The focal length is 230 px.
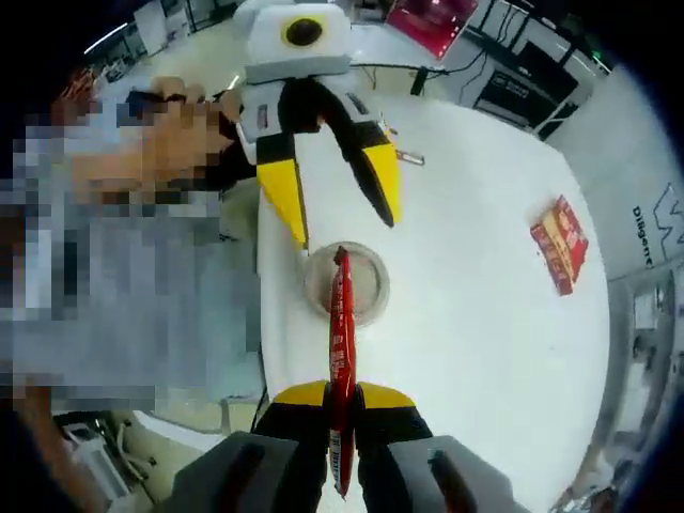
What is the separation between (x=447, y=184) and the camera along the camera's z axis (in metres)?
0.39

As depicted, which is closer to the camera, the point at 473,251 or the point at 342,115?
the point at 342,115

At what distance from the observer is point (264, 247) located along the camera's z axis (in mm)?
335

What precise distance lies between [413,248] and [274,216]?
0.759 ft

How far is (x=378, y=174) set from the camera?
119 mm

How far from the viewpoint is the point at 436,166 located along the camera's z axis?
0.40 metres

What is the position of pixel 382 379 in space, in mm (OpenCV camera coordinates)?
(58, 155, 311)

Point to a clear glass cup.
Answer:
[368,286]

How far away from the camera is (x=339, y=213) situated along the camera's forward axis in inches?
14.02

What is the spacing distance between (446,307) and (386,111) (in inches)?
17.82

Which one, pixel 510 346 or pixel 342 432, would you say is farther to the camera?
pixel 510 346

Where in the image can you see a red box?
(563, 244)

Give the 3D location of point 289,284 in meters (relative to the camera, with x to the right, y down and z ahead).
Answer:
(-0.079, 0.013, 0.326)

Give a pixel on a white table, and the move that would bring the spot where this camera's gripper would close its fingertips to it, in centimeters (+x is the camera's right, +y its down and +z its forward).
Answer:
[492,342], offset (26.0, 6.5, 20.7)

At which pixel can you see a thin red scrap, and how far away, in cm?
(412, 158), 38.7 cm

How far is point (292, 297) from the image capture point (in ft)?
1.06

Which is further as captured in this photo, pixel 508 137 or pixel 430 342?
pixel 508 137

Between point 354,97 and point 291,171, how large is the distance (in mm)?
77

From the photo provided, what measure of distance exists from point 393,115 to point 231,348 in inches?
24.61

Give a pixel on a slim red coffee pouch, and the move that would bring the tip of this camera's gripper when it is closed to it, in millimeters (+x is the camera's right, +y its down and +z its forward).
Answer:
(340, 342), offset (-13, -21, -13)

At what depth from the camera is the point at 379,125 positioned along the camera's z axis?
0.12 metres

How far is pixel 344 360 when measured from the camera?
110mm
